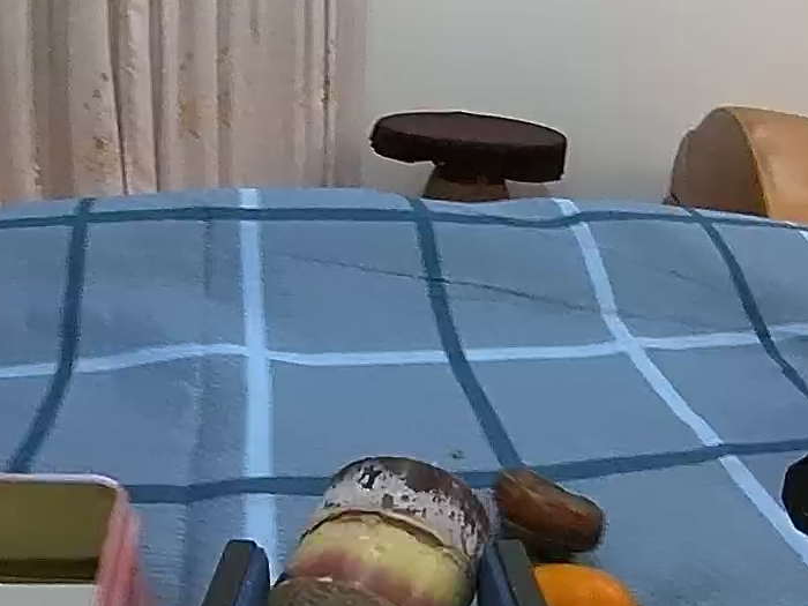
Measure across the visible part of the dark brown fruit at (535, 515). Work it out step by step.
Physical span ≈ 4.1 cm
Endpoints: (492, 494), (598, 547)
Span in the image = √((598 − 492)² + (547 − 494)²) = 119 px
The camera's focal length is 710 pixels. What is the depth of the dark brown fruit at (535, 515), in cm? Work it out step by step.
Distance from the camera = focal length × physical span / span in the image = 710 × 4.1 / 119 = 24.5 cm
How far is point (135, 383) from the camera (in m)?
0.337
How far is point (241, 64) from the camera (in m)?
1.842
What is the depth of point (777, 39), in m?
2.016
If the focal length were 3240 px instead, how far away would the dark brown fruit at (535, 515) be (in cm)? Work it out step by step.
Distance from the camera = focal length × physical span / span in the image = 3240 × 4.1 / 119 = 111.6 cm
